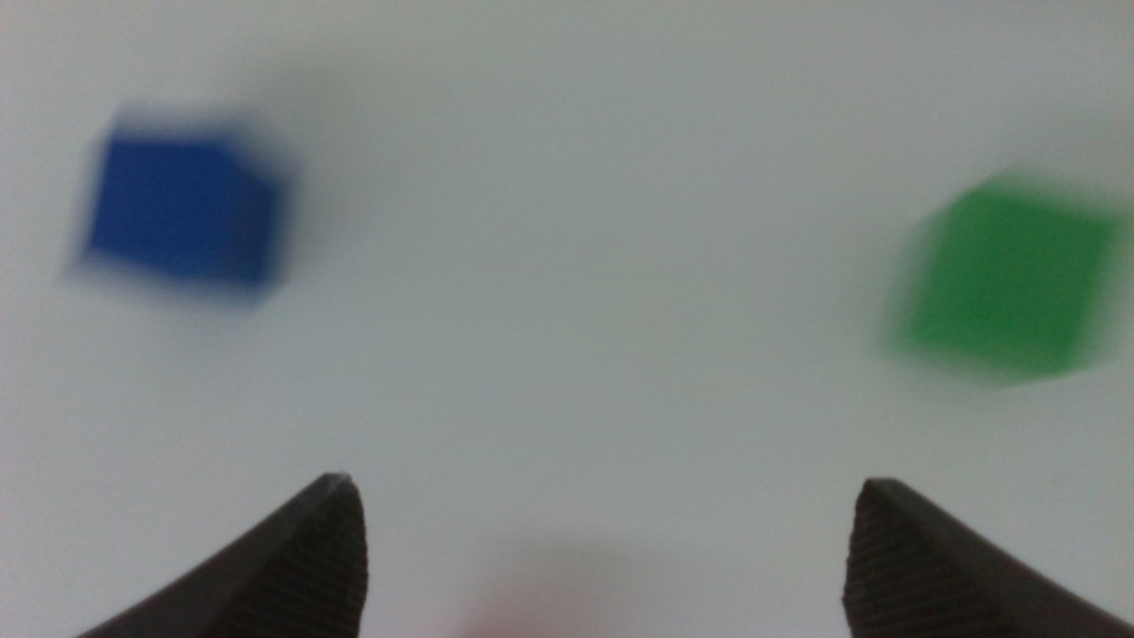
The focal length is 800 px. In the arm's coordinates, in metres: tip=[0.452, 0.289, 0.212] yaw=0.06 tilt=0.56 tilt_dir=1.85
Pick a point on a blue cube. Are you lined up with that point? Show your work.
Blue cube: at (186, 222)
Where the gripper would land: (653, 497)
Offset right in the image ≈ -0.154 m
Offset up in the image ≈ 0.091 m
Image right, in the arm's axes = (cos(yaw), sin(yaw)) = (cos(0.06), sin(0.06)) = (0.998, 0.060)
Image up, in the arm's axes = (-sin(yaw), cos(yaw)) = (-0.060, 0.998)
Move = offset right × image right + offset up × image up = -0.154 × (0.998, 0.060) + 0.091 × (-0.060, 0.998) = (-0.159, 0.082) m
New position = tip + move = (0.452, 0.289) + (-0.159, 0.082) = (0.293, 0.371) m
Length of the move = √((-0.159)² + 0.082²) = 0.179 m
Lined up (within 0.02 m)? 0.179 ≥ 0.02, so no
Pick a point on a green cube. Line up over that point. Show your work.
Green cube: at (1021, 250)
Where the gripper would land: (653, 497)
Offset right in the image ≈ 0.119 m
Offset up in the image ≈ 0.080 m
Image right, in the arm's axes = (cos(yaw), sin(yaw)) = (cos(0.06), sin(0.06)) = (0.998, 0.060)
Image up, in the arm's axes = (-sin(yaw), cos(yaw)) = (-0.060, 0.998)
Move = offset right × image right + offset up × image up = 0.119 × (0.998, 0.060) + 0.080 × (-0.060, 0.998) = (0.114, 0.087) m
New position = tip + move = (0.452, 0.289) + (0.114, 0.087) = (0.566, 0.376) m
Length of the move = √(0.114² + 0.087²) = 0.143 m
Lined up to begin with (within 0.02 m)? 0.143 ≥ 0.02, so no
